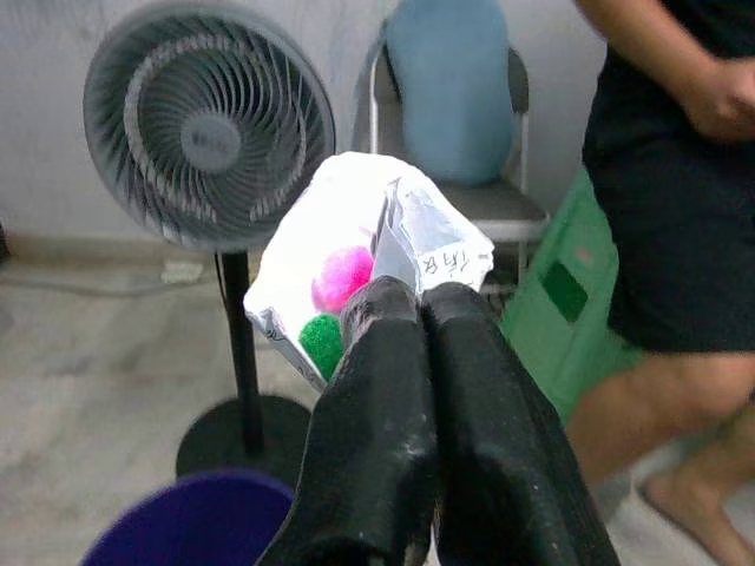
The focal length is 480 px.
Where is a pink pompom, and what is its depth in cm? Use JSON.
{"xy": [347, 270], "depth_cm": 13.3}
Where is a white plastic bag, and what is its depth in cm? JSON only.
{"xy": [375, 203], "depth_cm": 14.1}
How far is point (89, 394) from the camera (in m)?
1.007
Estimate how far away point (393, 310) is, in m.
0.079
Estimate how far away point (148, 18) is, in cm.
45.1
